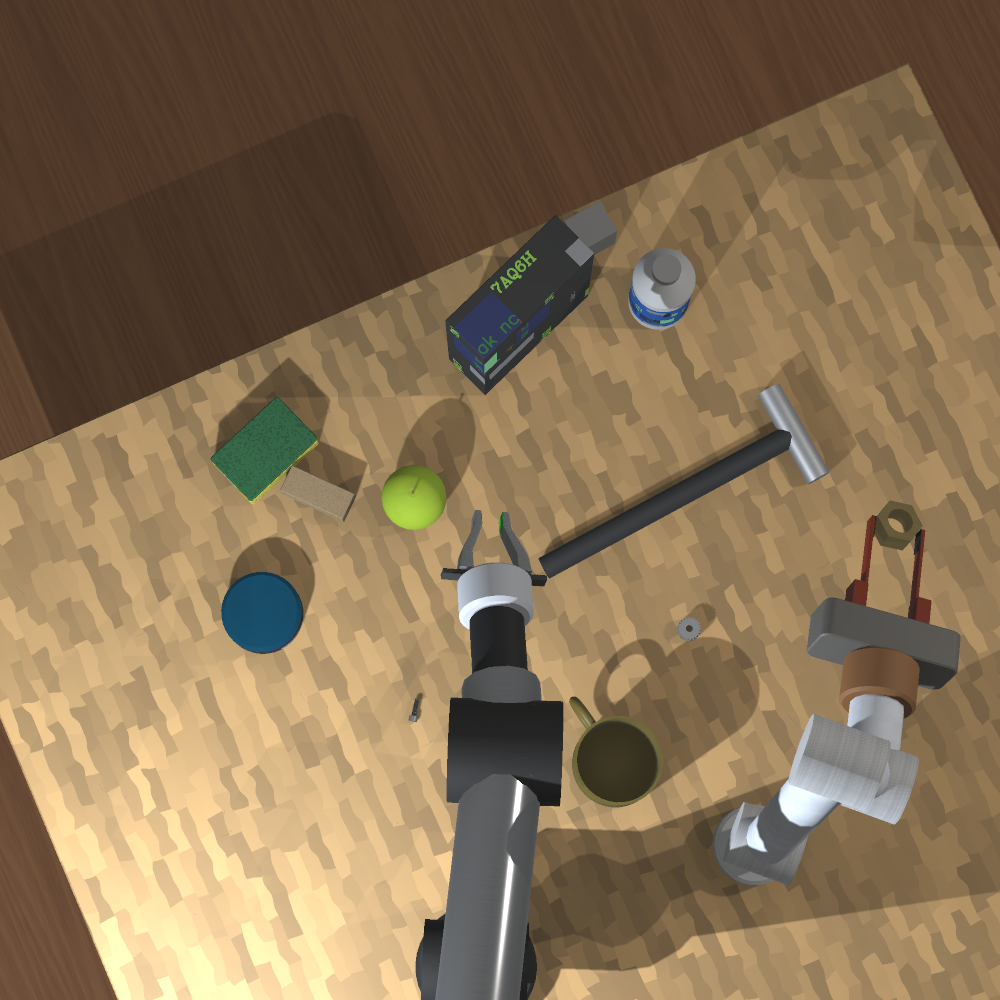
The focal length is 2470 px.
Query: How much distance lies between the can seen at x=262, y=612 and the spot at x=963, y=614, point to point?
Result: 0.75 meters
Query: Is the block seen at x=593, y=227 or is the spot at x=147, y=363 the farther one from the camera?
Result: The spot at x=147, y=363
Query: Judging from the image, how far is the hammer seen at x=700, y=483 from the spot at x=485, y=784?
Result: 0.54 meters
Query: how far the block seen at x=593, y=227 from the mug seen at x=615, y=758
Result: 0.57 meters
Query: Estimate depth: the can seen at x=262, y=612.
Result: 2.61 meters
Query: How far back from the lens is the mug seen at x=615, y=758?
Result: 2.61 meters
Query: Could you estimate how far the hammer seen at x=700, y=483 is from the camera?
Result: 2.64 meters
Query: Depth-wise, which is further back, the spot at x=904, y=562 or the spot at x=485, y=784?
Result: The spot at x=904, y=562
